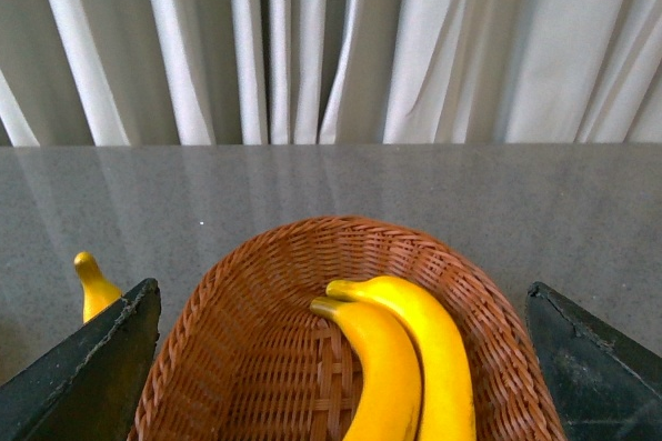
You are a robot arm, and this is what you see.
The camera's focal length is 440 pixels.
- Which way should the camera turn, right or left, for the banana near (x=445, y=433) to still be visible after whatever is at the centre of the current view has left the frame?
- right
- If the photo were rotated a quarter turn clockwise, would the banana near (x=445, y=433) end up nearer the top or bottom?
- bottom
